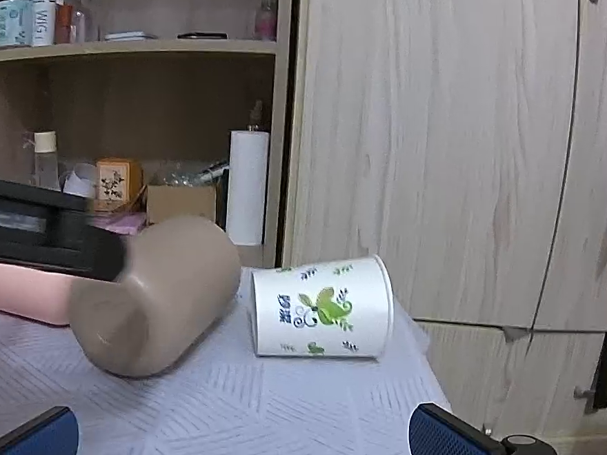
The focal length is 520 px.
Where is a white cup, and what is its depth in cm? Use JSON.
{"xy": [320, 306], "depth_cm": 31.0}
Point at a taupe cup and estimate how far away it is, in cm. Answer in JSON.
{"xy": [156, 293], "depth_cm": 27.8}
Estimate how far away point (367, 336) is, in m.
0.313
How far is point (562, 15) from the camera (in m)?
0.537
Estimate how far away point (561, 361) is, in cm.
74.1
